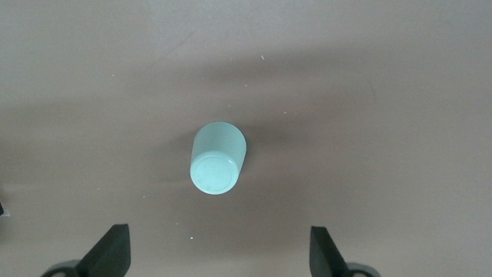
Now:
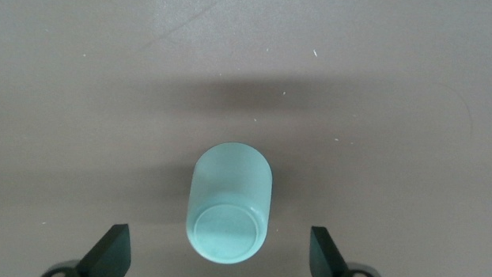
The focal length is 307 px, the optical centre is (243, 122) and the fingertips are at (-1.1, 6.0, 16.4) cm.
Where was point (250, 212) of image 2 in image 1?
[227, 162]
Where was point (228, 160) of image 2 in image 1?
[215, 133]
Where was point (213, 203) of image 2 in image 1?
[205, 157]
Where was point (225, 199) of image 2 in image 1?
[212, 155]
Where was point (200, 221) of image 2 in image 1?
[198, 169]
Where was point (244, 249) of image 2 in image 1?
[226, 184]
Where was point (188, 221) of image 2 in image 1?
[191, 170]
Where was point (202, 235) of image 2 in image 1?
[200, 178]
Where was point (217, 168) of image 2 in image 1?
[208, 137]
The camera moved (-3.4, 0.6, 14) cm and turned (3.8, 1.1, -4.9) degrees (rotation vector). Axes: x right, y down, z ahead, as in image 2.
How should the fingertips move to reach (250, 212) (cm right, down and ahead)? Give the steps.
In image 1: (227, 162)
Lens distortion: small
Corrected for the turn = (227, 162) rotated by (-3.8, -1.1, 4.9) degrees = (217, 181)
Parallax in x = 217 − 250 = -33 px
Pixels from centre = 217 − 243 = -26 px
Depth = (focal length × move right − pixels from centre × move ahead) ÷ parallax = (307 × (-3.4) − (-26) × 14) ÷ (-33) = (-1043.8 − (-364)) ÷ (-33) = -679.8 ÷ (-33) = 20.6 cm
Right of the camera = (x − centre x) × depth ÷ focal length = (250 − 243) × 20.6 ÷ 307 = 0.5 cm
Down from the camera = (y − centre y) × depth ÷ focal length = (212 − 122) × 20.6 ÷ 307 = 6.0 cm
Offset = (right, down, depth) − fingertips = (0.5, 6.0, 20.6) − (-1.1, 6.0, 16.4) = (1.6, 0.0, 4.2) cm
Between the fingers? no
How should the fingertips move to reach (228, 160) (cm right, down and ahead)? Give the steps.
In image 1: (215, 133)
Lens distortion: small
Corrected for the turn = (215, 133) rotated by (-3.8, -1.1, 4.9) degrees = (207, 151)
Parallax in x = 207 − 228 = -21 px
Pixels from centre = 207 − 243 = -36 px
Depth = (focal length × move right − pixels from centre × move ahead) ÷ parallax = (307 × (-3.4) − (-36) × 14) ÷ (-21) = (-1043.8 − (-504)) ÷ (-21) = -539.8 ÷ (-21) = 25.7 cm
Right of the camera = (x − centre x) × depth ÷ focal length = (228 − 243) × 25.7 ÷ 307 = -1.3 cm
Down from the camera = (y − centre y) × depth ÷ focal length = (160 − 122) × 25.7 ÷ 307 = 3.2 cm
Offset = (right, down, depth) − fingertips = (-1.3, 3.2, 25.7) − (-1.1, 6.0, 16.4) = (-0.2, -2.8, 9.3) cm
Between the fingers? no
